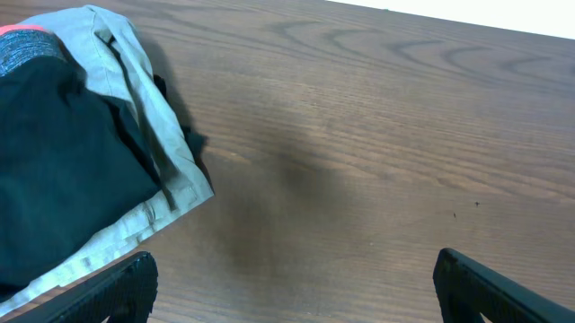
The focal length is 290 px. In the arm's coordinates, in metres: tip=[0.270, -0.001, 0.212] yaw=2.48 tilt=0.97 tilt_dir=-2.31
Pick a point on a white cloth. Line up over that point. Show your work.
White cloth: at (94, 31)
Going straight down, the gripper lands at: (260, 303)
Error right in the image ≈ -0.186 m
Error up in the image ≈ 0.239 m
Image right, in the arm's axes = (cos(yaw), sin(yaw)) = (cos(2.48), sin(2.48)) = (-0.789, 0.614)
Image up, in the arm's axes = (-sin(yaw), cos(yaw)) = (-0.614, -0.789)
Move = error right × image right + error up × image up = -0.186 × (-0.789, 0.614) + 0.239 × (-0.614, -0.789) = (0.000, -0.303) m
Target = tip + move = (0.270, -0.001) + (0.000, -0.303) = (0.270, -0.304) m
Distance to move = √(0.000² + (-0.303)²) = 0.303 m
Lined up before the move (within 0.02 m)? 0.303 ≥ 0.02, so no
